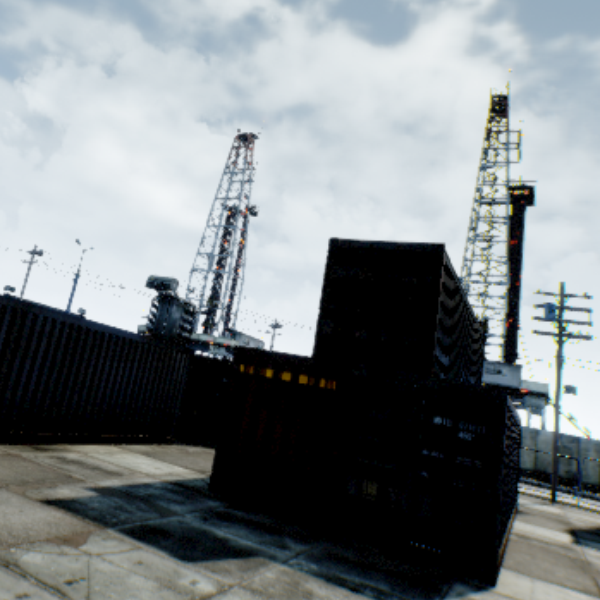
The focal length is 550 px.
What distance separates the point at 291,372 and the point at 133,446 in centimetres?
641

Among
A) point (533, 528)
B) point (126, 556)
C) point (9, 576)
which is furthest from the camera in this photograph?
point (533, 528)

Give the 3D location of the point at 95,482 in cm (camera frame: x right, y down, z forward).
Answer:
(-377, 332, 993)

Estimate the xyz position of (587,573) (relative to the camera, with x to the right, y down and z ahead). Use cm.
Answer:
(547, 533, 1269)

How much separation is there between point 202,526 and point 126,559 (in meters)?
2.36

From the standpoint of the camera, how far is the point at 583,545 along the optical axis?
1645cm

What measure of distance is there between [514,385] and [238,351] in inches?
1571

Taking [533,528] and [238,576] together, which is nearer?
[238,576]

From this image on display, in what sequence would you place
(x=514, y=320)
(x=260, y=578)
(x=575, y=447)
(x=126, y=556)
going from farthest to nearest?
1. (x=514, y=320)
2. (x=575, y=447)
3. (x=260, y=578)
4. (x=126, y=556)

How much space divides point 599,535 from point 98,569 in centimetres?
1788

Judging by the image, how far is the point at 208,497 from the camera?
11014 millimetres

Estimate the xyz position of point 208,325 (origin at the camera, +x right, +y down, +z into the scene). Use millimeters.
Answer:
(-11498, 3197, 66740)

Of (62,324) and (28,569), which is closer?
(28,569)

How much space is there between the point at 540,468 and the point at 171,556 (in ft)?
133

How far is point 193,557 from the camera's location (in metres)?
7.21

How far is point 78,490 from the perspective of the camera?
9032 mm

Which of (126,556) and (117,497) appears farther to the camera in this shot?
(117,497)

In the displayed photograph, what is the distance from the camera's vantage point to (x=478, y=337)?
22.0 m

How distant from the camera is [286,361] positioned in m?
11.7

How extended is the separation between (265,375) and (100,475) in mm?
3800

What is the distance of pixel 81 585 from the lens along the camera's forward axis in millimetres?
5481

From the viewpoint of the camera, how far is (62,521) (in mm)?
7248

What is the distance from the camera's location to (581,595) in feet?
34.7
